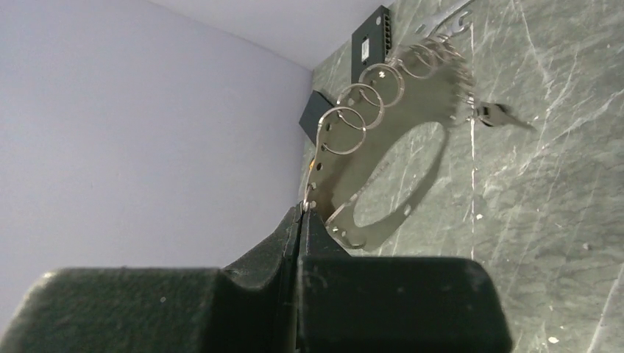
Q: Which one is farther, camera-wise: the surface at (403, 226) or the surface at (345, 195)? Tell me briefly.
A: The surface at (403, 226) is farther.
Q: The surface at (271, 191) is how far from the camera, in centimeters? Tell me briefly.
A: 83.4 centimeters or so.
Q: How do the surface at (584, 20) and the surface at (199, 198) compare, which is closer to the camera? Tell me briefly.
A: Going with the surface at (584, 20).
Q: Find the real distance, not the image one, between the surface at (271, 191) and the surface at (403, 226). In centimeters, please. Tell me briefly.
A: My estimate is 42.2 centimeters.
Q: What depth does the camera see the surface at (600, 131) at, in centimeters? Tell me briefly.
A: About 30.5 centimeters from the camera.
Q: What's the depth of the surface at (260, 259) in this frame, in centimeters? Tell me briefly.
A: Around 8.4 centimeters.
